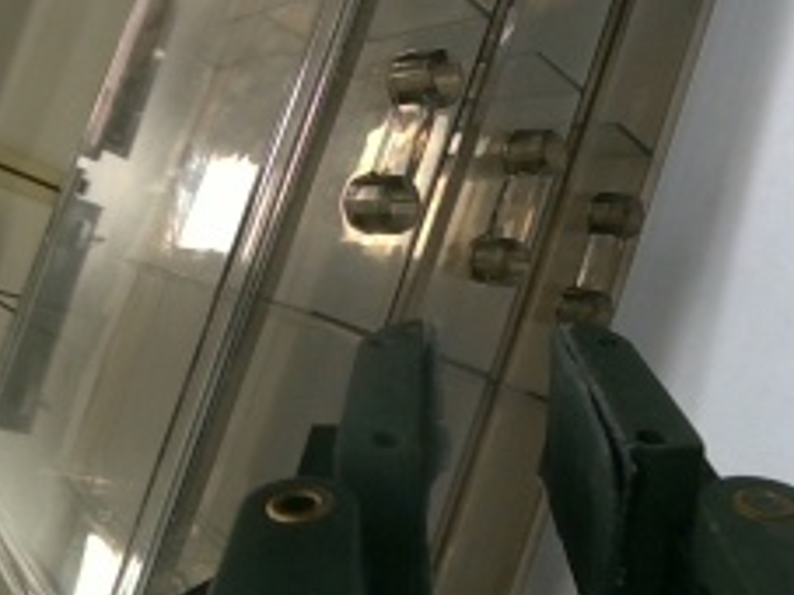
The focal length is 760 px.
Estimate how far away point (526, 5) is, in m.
0.163
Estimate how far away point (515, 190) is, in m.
0.169
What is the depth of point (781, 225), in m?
0.177
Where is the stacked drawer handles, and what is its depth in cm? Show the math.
Position in the image: (383, 201)
Endpoints: (374, 232), (432, 49)
Span in pixels = sqrt((432 - 374)**2 + (232 - 49)**2) = 192 px
Actual span ~ 3.6 cm
Distance from the camera = focal length * actual span / span in pixels = 760 * 3.6 / 192 = 14.2 cm
